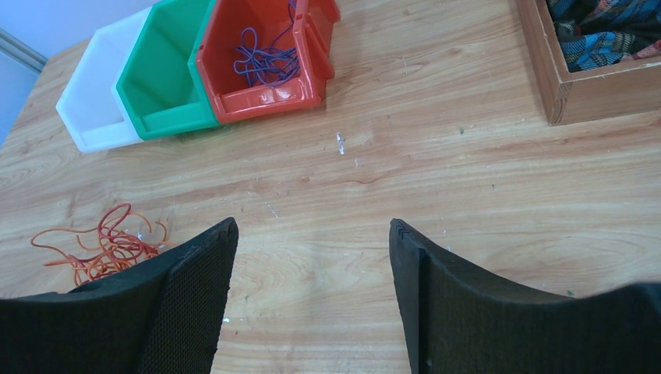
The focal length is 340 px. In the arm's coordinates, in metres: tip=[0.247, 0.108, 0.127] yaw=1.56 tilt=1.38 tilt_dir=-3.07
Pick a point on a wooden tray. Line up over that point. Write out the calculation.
Wooden tray: pixel (616, 89)
Spot straight below the gripper: (385, 283)
Offset right in the image ≈ 0.165 m
Offset up in the image ≈ 0.097 m
Image right, in the arm's axes = (cos(yaw), sin(yaw)) = (cos(1.56), sin(1.56)) = (0.011, 1.000)
Image up, in the arm's axes = (-sin(yaw), cos(yaw)) = (-1.000, 0.011)
Move = offset right × image right + offset up × image up = 0.165 × (0.011, 1.000) + 0.097 × (-1.000, 0.011) = (-0.095, 0.166) m
Target = tip + move = (0.247, 0.108) + (-0.095, 0.166) = (0.152, 0.274) m
Length of the move = √((-0.095)² + 0.166²) = 0.191 m
Lined up before the move (within 0.02 m)? 0.191 ≥ 0.02, so no
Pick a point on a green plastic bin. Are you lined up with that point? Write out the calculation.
Green plastic bin: pixel (159, 87)
Spot straight below the gripper: (385, 283)
Offset right in the image ≈ -0.263 m
Offset up in the image ≈ 0.259 m
Image right, in the arm's axes = (cos(yaw), sin(yaw)) = (cos(1.56), sin(1.56)) = (0.011, 1.000)
Image up, in the arm's axes = (-sin(yaw), cos(yaw)) = (-1.000, 0.011)
Move = offset right × image right + offset up × image up = -0.263 × (0.011, 1.000) + 0.259 × (-1.000, 0.011) = (-0.262, -0.260) m
Target = tip + move = (0.247, 0.108) + (-0.262, -0.260) = (-0.015, -0.152) m
Length of the move = √((-0.262)² + (-0.260)²) = 0.369 m
Lined up (within 0.02 m)? 0.369 ≥ 0.02, so no
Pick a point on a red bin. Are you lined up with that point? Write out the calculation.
Red bin: pixel (242, 101)
Spot straight below the gripper: (385, 283)
Offset right in the image ≈ -0.122 m
Offset up in the image ≈ 0.183 m
Image right, in the arm's axes = (cos(yaw), sin(yaw)) = (cos(1.56), sin(1.56)) = (0.011, 1.000)
Image up, in the arm's axes = (-sin(yaw), cos(yaw)) = (-1.000, 0.011)
Move = offset right × image right + offset up × image up = -0.122 × (0.011, 1.000) + 0.183 × (-1.000, 0.011) = (-0.184, -0.120) m
Target = tip + move = (0.247, 0.108) + (-0.184, -0.120) = (0.063, -0.012) m
Length of the move = √((-0.184)² + (-0.120)²) = 0.220 m
Lined up (within 0.02 m)? 0.220 ≥ 0.02, so no
